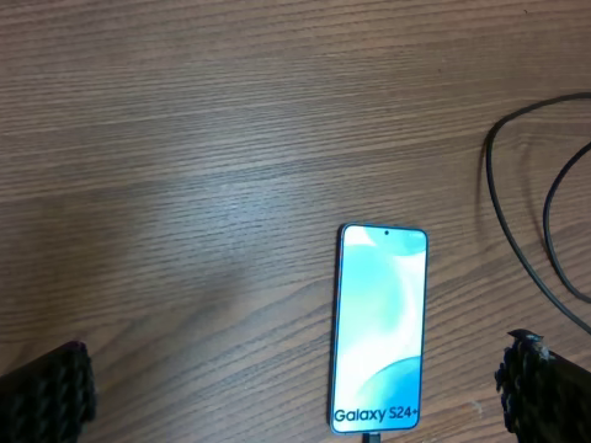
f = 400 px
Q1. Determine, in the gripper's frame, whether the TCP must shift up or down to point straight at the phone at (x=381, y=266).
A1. Down

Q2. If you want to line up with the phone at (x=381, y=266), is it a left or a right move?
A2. Right

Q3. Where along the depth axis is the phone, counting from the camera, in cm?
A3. 30.9 cm

